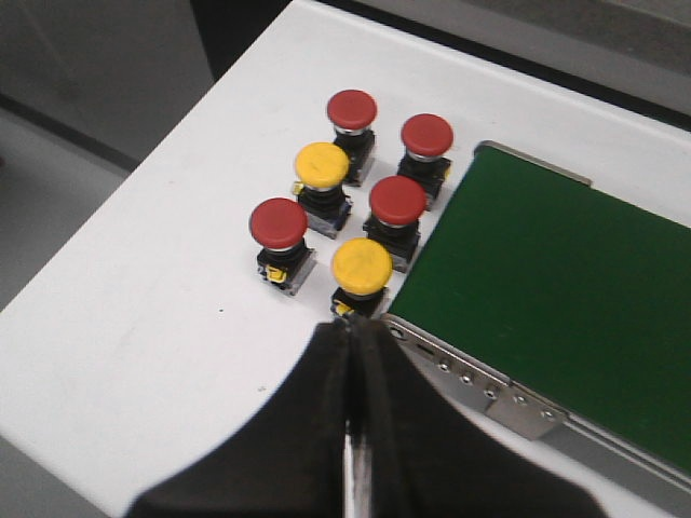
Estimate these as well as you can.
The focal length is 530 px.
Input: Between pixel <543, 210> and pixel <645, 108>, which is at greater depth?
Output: Pixel <645, 108> is farther.
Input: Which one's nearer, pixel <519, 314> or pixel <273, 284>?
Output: It looks like pixel <519, 314> is nearer.
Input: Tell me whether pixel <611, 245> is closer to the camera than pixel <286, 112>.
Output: Yes.
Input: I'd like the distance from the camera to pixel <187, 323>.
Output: Roughly 38.6 centimetres.
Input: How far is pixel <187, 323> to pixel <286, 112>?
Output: That's roughly 21.4 centimetres.
